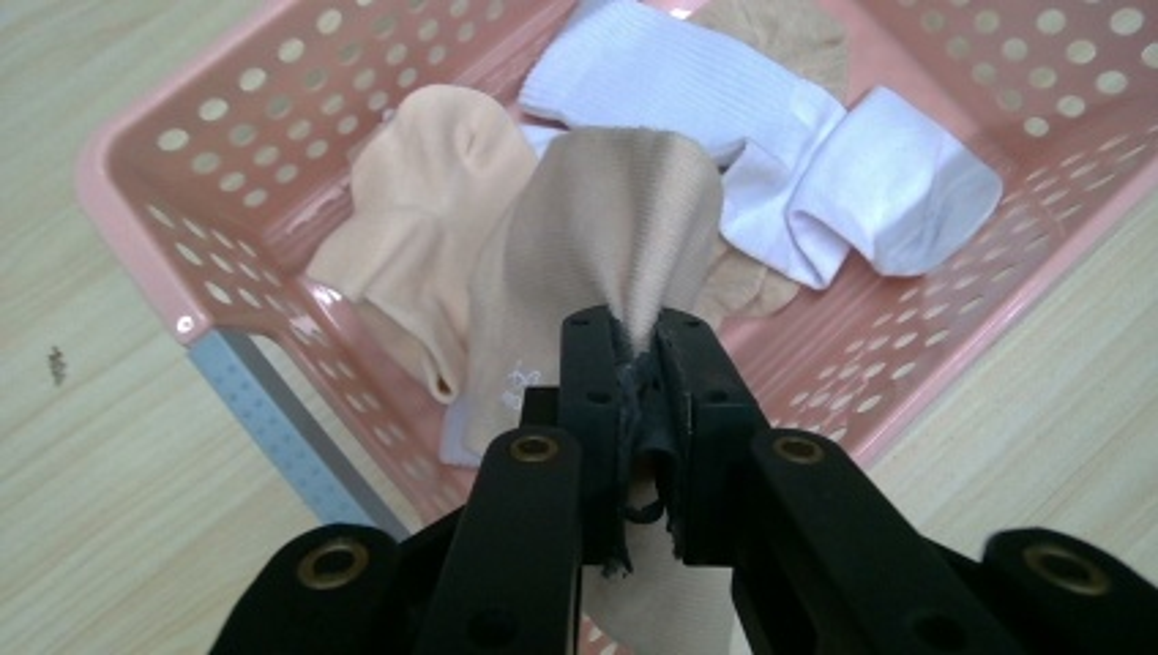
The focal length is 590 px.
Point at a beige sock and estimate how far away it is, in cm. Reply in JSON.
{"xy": [443, 167], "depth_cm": 21.3}
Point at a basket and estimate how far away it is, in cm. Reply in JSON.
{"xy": [214, 170], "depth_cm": 20.1}
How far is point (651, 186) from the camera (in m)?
0.112
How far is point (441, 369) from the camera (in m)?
0.210
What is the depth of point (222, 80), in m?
0.176
